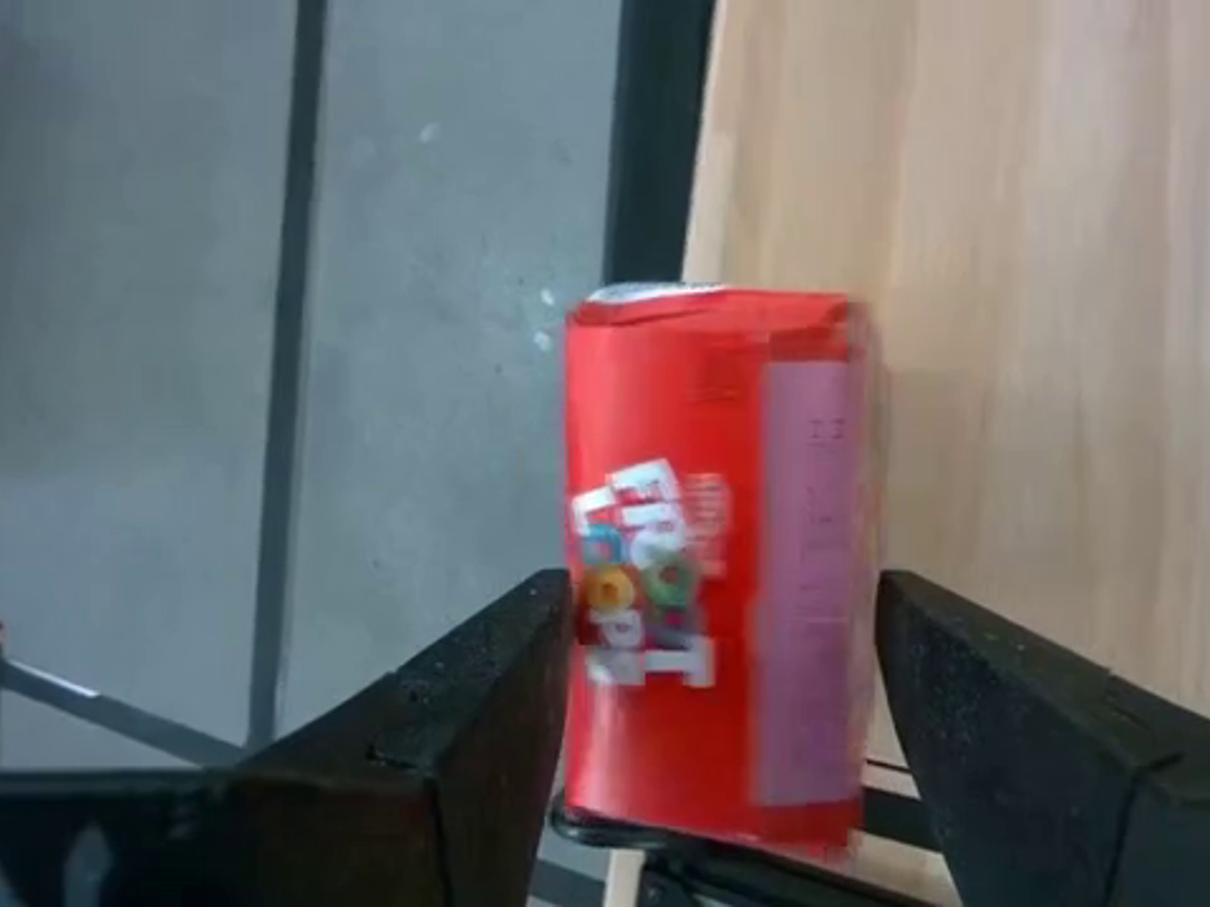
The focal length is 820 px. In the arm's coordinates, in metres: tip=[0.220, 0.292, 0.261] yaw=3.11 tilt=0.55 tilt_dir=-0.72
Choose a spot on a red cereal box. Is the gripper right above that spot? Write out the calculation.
Red cereal box: pixel (722, 537)
Spot straight below the gripper: (727, 604)
Gap right in the picture: about 0.004 m
Gap up in the picture: about 0.010 m
Picture right, in the arm's axes = (cos(yaw), sin(yaw)) = (cos(3.11), sin(3.11)) = (-1.000, 0.032)
Picture up, in the arm's axes = (-sin(yaw), cos(yaw)) = (-0.032, -1.000)
Move = gap right * picture right + gap up * picture up = 0.004 * (-1.000, 0.032) + 0.010 * (-0.032, -1.000) = (-0.004, -0.010) m
Target = tip + move = (0.220, 0.292) + (-0.004, -0.010) = (0.216, 0.282) m
Length of the move = sqrt((-0.004)^2 + (-0.010)^2) = 0.011 m
Lined up (within 0.02 m)? 0.011 < 0.02, so yes
